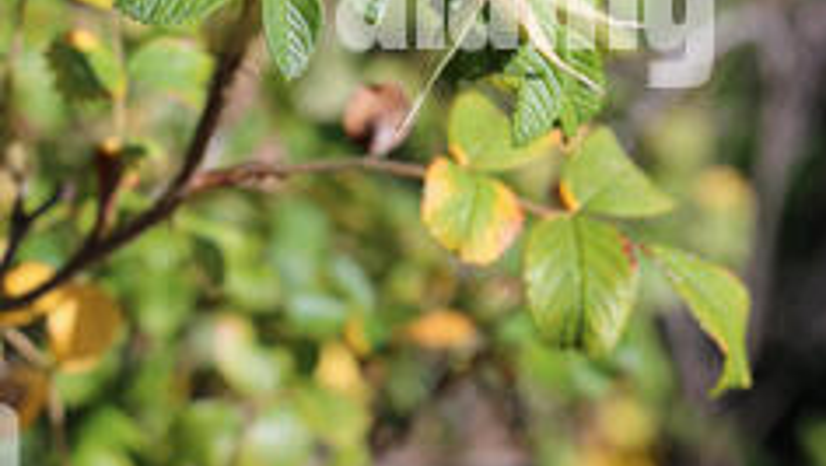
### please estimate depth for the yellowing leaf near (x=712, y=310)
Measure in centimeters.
37.4 cm

